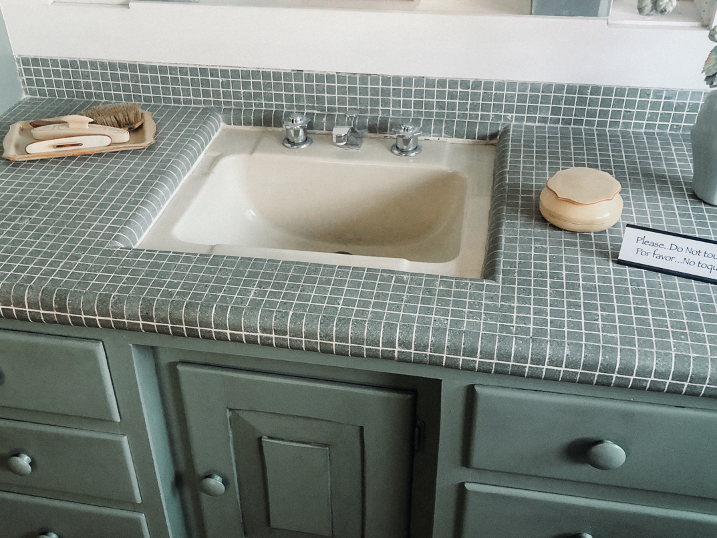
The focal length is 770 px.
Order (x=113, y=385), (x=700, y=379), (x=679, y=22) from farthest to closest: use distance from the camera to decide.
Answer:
(x=679, y=22) > (x=113, y=385) > (x=700, y=379)

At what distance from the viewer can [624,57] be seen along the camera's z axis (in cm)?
143

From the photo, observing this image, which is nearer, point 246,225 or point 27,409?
point 27,409

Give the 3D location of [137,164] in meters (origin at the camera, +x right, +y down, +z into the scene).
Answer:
(-0.40, -0.19, 1.41)

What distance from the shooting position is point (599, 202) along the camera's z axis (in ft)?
3.88

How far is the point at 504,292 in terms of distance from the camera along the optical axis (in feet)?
3.55

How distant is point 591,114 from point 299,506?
0.90m

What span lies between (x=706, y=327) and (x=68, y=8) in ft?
4.25

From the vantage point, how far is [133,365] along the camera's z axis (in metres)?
1.14

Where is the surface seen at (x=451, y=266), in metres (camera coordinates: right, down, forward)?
(0.14, 0.00, 1.20)

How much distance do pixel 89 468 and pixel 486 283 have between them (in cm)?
72

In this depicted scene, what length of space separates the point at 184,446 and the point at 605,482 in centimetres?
67

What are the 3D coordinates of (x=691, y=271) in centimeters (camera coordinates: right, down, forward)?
(47, 0, 112)

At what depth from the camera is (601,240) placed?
1.19 metres

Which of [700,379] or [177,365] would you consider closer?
[700,379]

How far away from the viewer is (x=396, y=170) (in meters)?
1.49

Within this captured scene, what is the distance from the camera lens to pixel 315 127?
158cm

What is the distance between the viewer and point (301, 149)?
1.53 metres

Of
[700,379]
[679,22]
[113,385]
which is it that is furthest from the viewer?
[679,22]

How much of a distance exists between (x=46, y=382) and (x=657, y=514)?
36.4 inches

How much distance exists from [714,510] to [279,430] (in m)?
0.64

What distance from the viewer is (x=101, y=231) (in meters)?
1.21

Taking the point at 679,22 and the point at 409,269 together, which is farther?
the point at 679,22
